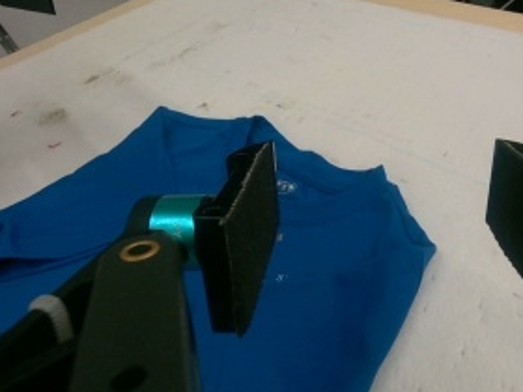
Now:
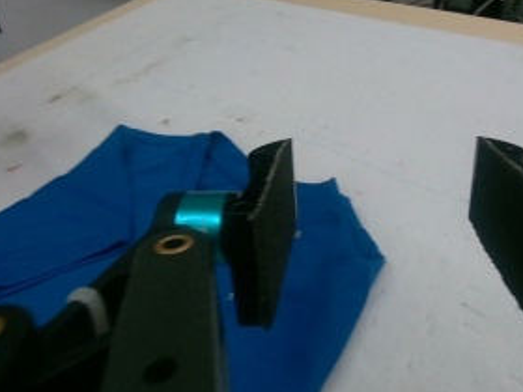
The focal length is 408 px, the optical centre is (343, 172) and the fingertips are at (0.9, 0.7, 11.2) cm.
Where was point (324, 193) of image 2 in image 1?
[371, 180]
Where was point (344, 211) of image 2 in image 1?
[393, 199]
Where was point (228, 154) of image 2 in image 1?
[270, 138]
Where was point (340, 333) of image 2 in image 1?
[394, 318]
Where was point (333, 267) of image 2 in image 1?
[385, 253]
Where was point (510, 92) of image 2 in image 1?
out of view
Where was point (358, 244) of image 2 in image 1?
[407, 232]
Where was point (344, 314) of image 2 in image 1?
[397, 299]
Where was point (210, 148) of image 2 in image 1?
[251, 132]
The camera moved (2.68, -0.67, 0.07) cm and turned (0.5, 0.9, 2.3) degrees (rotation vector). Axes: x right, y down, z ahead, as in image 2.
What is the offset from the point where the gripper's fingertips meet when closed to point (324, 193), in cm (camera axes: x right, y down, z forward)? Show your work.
In image 1: (371, 180)
Lens distortion: small
Without the rotation = (371, 180) rotated by (-0.5, -0.9, -2.3) degrees = (365, 183)
Parallax in x = 365 - 324 = 41 px
Pixels from centre = 365 - 343 = 22 px
Depth = (focal length · move right - pixels from centre · move ahead) / parallax = (408 · 2.68 - 22 · 0.07) / 41 = (1093.44 - 1.54) / 41 = 1091.9 / 41 = 26.6 cm
Right of the camera = (x - centre x) · depth / focal length = (324 - 343) · 26.6 / 408 = -1.2 cm
Down from the camera = (y - centre y) · depth / focal length = (193 - 172) · 26.6 / 408 = 1.4 cm
Offset = (right, down, depth) - fingertips = (-1.2, 1.4, 26.6) - (0.9, 0.7, 11.2) = (-2.1, 0.7, 15.4) cm
Between the fingers? no
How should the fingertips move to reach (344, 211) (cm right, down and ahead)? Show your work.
In image 1: (393, 199)
Lens distortion: small
Without the rotation = (393, 199) rotated by (-0.5, -0.9, -2.3) degrees = (388, 201)
Parallax in x = 388 - 344 = 44 px
Pixels from centre = 388 - 343 = 45 px
Depth = (focal length · move right - pixels from centre · move ahead) / parallax = (408 · 2.68 - 45 · 0.07) / 44 = (1093.44 - 3.15) / 44 = 1090.29 / 44 = 24.8 cm
Right of the camera = (x - centre x) · depth / focal length = (344 - 343) · 24.8 / 408 = 0.1 cm
Down from the camera = (y - centre y) · depth / focal length = (211 - 172) · 24.8 / 408 = 2.4 cm
Offset = (right, down, depth) - fingertips = (0.1, 2.4, 24.8) - (0.9, 0.7, 11.2) = (-0.8, 1.7, 13.6) cm
Between the fingers? no
